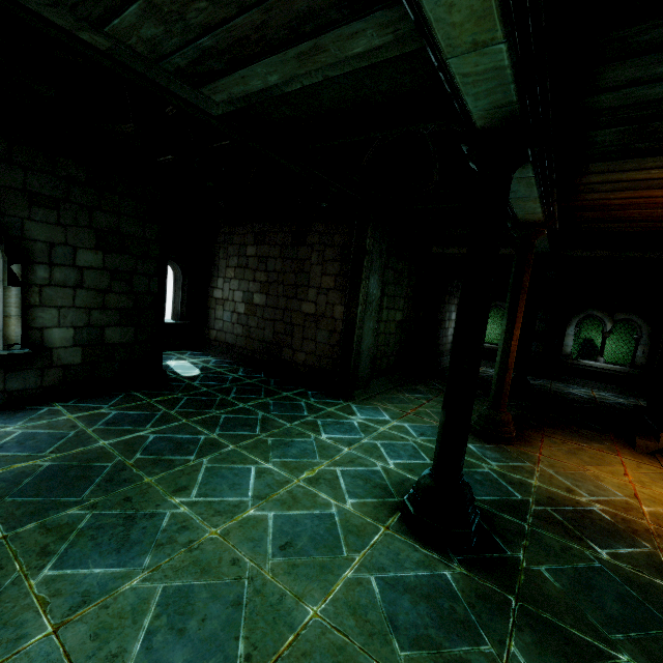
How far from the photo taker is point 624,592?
10.1ft

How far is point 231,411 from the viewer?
6258mm

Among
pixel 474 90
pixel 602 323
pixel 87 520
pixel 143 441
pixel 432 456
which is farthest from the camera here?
pixel 602 323

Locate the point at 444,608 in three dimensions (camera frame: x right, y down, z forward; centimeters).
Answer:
(92, 225, 270)

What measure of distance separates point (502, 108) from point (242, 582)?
4403 mm

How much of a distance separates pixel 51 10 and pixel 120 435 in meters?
4.77

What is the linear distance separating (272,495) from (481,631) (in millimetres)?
2310

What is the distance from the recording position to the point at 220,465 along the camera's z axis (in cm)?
440

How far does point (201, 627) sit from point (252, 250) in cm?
905

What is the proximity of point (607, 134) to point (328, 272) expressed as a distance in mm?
5827

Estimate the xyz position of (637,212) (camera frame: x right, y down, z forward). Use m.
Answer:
(5.22, -2.02, 5.65)

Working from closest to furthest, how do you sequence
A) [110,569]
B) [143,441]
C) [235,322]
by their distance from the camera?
[110,569]
[143,441]
[235,322]

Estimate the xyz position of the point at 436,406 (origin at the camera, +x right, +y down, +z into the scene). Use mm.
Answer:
(2547, 1820, 8031)

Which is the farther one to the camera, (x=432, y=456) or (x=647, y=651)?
(x=432, y=456)

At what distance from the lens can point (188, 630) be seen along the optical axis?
90.7 inches

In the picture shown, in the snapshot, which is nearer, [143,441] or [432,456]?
[143,441]

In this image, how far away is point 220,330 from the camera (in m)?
11.0

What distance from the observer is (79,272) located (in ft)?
19.4

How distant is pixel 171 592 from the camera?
257cm

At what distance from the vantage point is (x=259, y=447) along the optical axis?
5.02m

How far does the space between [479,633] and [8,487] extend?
4704mm

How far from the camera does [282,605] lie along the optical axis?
8.41 feet

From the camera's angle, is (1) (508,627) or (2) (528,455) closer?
(1) (508,627)
